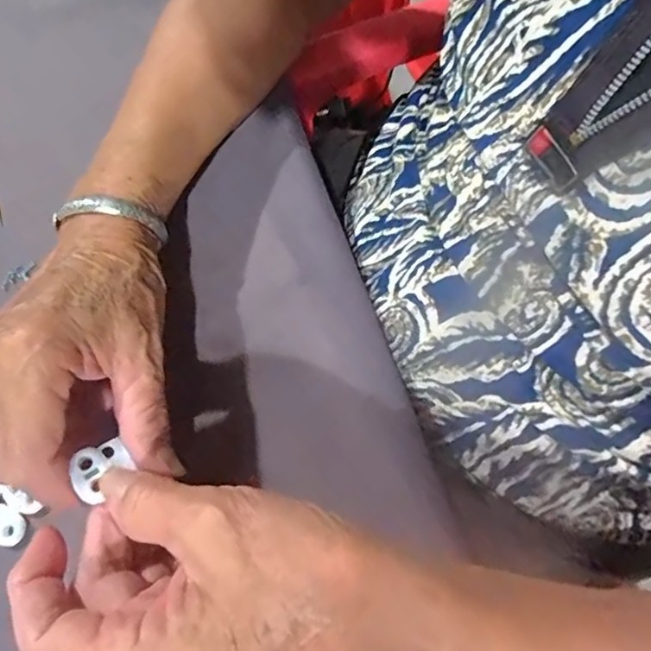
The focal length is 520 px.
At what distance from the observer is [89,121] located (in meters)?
0.472

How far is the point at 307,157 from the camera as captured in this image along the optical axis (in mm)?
311

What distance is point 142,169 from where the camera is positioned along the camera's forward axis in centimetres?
23.8

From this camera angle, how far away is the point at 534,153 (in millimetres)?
209

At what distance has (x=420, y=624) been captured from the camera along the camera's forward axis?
0.569 ft

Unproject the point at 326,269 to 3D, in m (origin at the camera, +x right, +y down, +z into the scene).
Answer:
(0.000, -0.032, 0.291)

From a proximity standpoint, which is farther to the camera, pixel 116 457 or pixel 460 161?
pixel 460 161

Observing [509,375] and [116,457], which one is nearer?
[116,457]

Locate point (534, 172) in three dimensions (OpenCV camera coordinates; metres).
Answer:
(0.084, -0.063, 0.214)

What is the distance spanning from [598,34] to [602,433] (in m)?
0.175

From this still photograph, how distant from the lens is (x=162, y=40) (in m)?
0.268

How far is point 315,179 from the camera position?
12.12 inches

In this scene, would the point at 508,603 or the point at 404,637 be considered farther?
the point at 508,603

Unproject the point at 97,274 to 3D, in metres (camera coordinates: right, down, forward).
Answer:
(-0.097, -0.022, 0.212)

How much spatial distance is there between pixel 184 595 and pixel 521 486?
0.198 m

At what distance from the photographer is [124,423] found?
21.1cm

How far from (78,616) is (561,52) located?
25.9cm

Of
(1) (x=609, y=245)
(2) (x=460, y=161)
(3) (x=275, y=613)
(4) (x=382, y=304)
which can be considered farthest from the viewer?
(4) (x=382, y=304)

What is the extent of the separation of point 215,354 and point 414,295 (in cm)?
11.6

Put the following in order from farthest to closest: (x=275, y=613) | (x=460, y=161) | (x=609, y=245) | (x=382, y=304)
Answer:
1. (x=382, y=304)
2. (x=460, y=161)
3. (x=609, y=245)
4. (x=275, y=613)

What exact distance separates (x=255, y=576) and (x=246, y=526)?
14 mm

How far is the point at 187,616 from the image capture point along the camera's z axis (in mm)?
167

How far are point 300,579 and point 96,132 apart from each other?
46.8 centimetres
